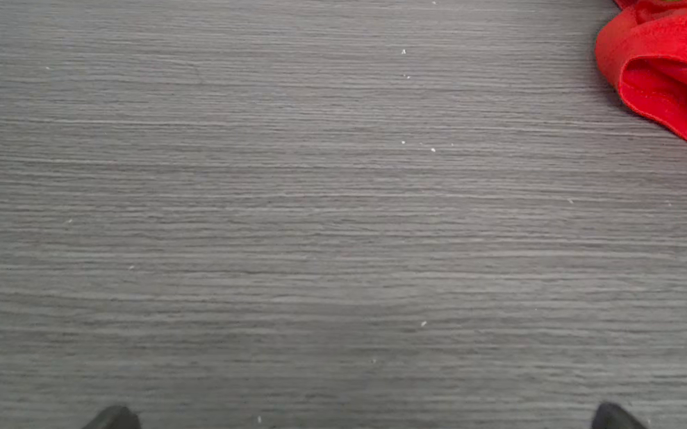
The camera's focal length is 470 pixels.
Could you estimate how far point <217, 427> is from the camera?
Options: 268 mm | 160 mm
160 mm
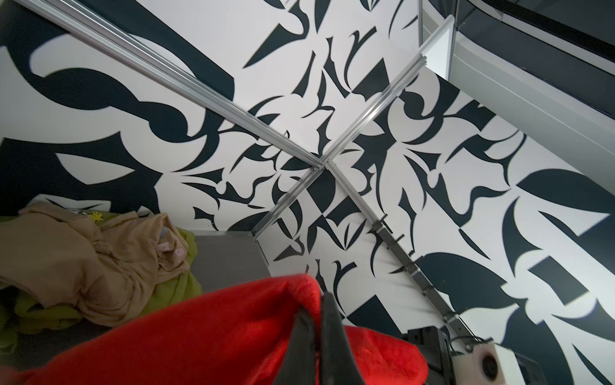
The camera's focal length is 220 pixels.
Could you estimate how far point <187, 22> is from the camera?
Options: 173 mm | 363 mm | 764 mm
363 mm
